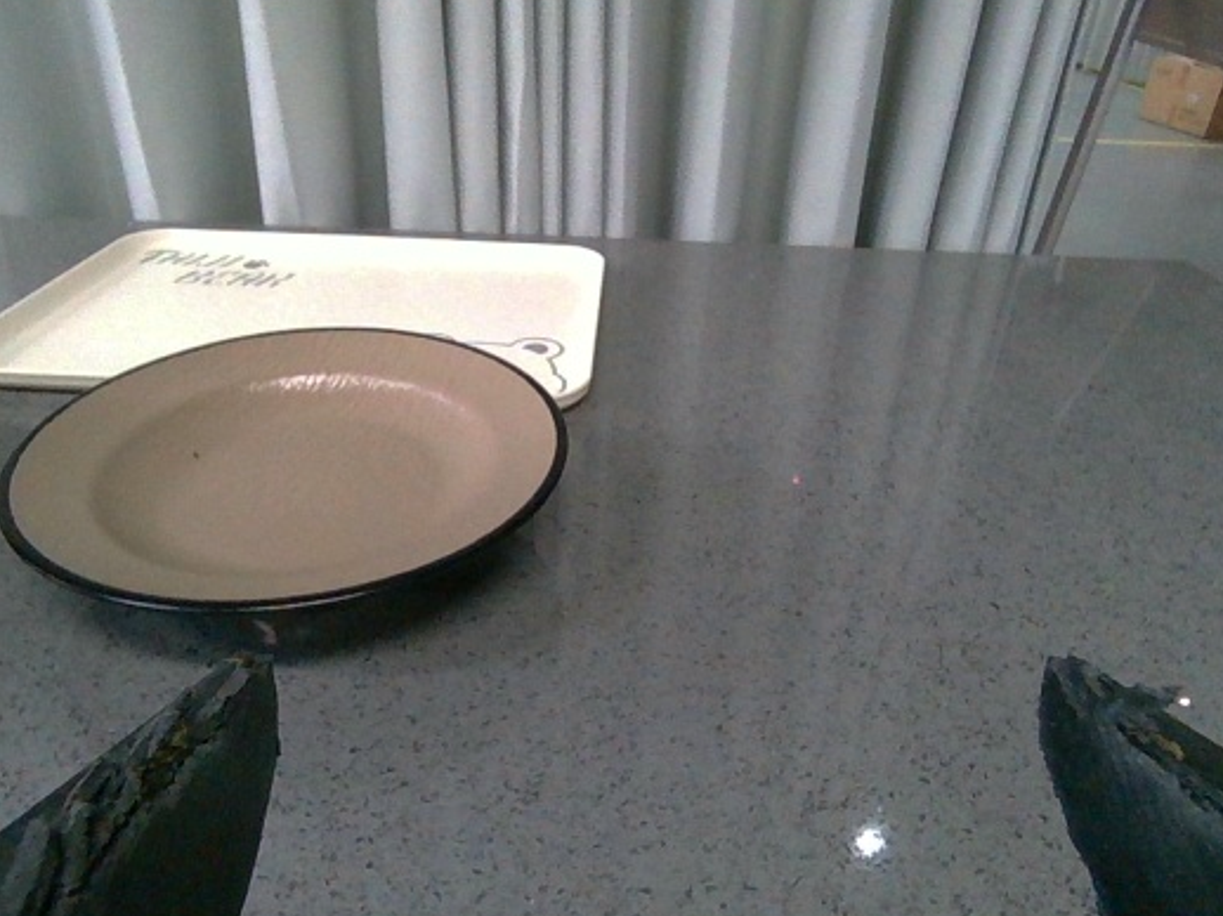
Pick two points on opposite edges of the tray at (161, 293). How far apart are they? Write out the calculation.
Real size ≈ 37.7 cm
Edges: (12, 305), (595, 326)
Size in pixels = √((595 − 12)² + (326 − 305)²) = 583 px
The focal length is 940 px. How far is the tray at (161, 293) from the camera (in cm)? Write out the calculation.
Distance from the camera = focal length × real size / size in pixels = 940 × 37.7 / 583 = 60.8 cm
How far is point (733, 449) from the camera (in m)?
0.490
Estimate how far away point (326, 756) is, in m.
0.305
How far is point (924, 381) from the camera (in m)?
0.569
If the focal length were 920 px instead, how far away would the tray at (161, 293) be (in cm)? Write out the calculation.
Distance from the camera = focal length × real size / size in pixels = 920 × 37.7 / 583 = 59.5 cm
